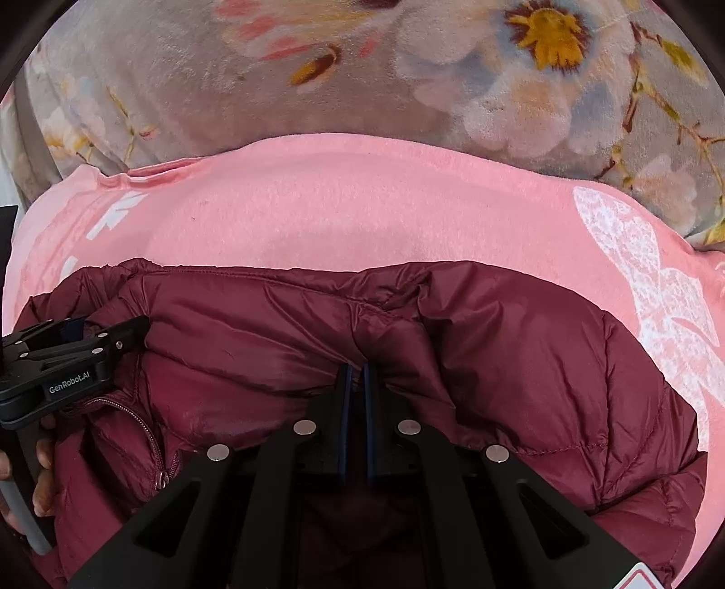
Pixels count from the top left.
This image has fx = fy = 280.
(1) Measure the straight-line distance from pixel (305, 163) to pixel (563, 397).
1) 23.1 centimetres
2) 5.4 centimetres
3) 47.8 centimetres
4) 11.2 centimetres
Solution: 1
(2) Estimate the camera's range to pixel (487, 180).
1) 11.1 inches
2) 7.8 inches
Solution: 2
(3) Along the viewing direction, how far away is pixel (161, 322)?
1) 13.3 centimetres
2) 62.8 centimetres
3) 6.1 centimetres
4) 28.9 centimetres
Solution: 1
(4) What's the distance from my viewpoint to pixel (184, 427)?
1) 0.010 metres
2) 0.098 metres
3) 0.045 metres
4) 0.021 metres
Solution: 2
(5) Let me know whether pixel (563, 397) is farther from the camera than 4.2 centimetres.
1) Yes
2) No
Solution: 1
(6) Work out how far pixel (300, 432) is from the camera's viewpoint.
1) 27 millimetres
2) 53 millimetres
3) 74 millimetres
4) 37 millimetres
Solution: 3
